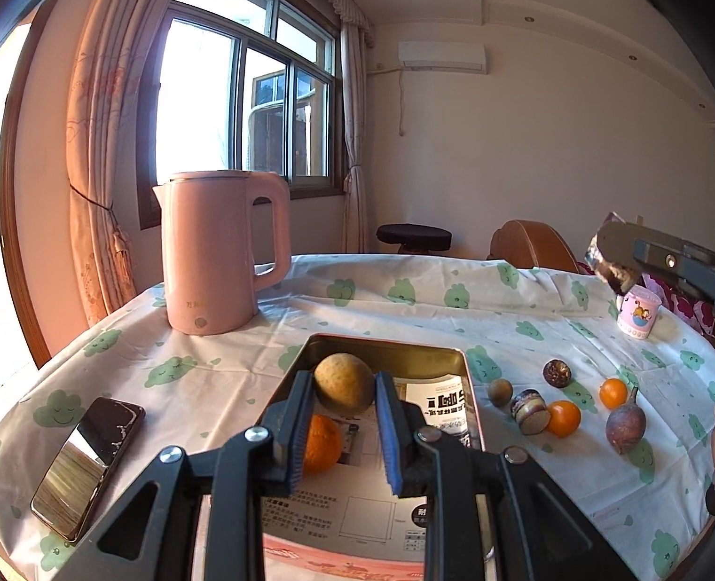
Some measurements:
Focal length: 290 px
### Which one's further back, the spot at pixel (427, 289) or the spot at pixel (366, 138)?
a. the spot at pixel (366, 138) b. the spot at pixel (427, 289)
a. the spot at pixel (366, 138)

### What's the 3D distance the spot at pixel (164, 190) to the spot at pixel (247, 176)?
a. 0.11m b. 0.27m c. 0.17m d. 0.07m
a. 0.11m

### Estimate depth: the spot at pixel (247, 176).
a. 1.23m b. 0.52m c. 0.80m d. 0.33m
d. 0.33m

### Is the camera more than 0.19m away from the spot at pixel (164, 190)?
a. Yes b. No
a. Yes

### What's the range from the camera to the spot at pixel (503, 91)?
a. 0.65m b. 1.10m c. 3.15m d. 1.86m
d. 1.86m

